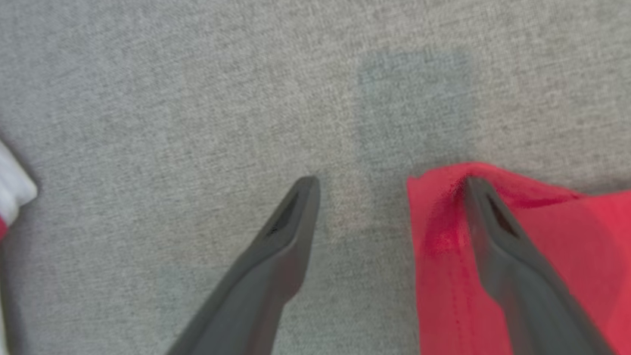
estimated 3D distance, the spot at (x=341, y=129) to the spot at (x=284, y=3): 4 cm
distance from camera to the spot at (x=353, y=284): 12 cm
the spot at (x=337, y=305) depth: 12 cm
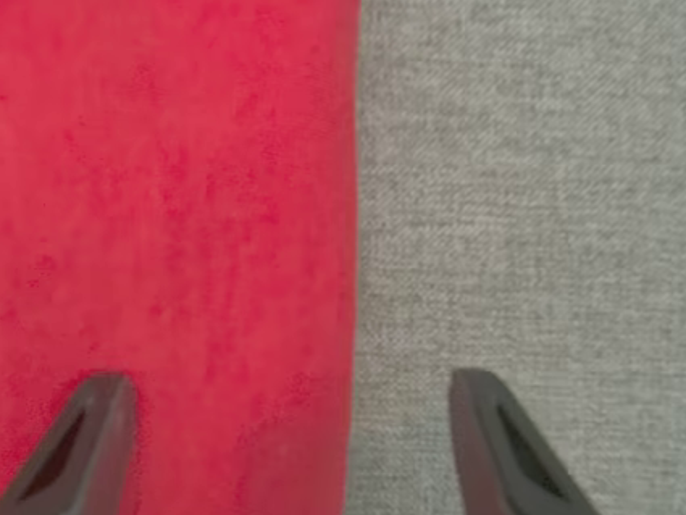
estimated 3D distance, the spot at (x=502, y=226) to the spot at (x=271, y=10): 5 cm
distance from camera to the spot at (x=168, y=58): 11 cm
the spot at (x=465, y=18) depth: 15 cm
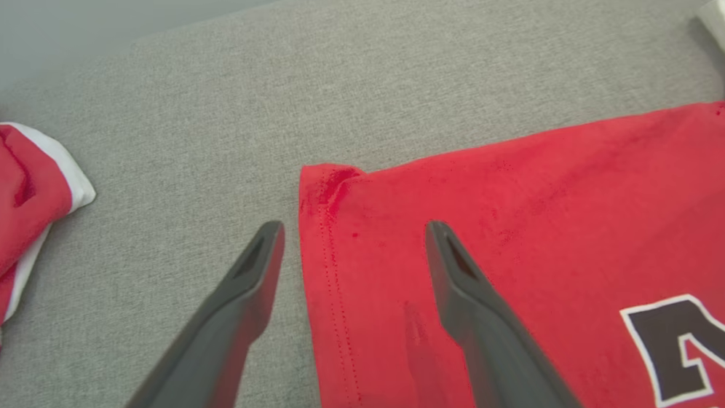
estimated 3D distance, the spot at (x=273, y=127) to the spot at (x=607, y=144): 19 cm
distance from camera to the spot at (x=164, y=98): 25 cm
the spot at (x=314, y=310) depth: 17 cm
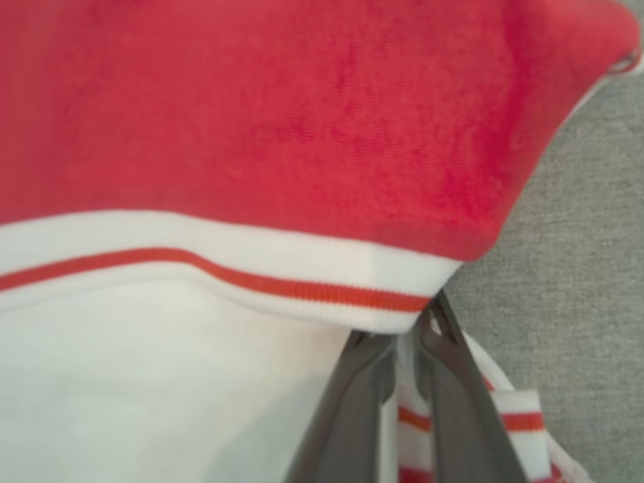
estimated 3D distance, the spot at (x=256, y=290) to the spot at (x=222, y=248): 1 cm
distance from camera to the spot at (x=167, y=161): 9 cm
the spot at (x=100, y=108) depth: 9 cm
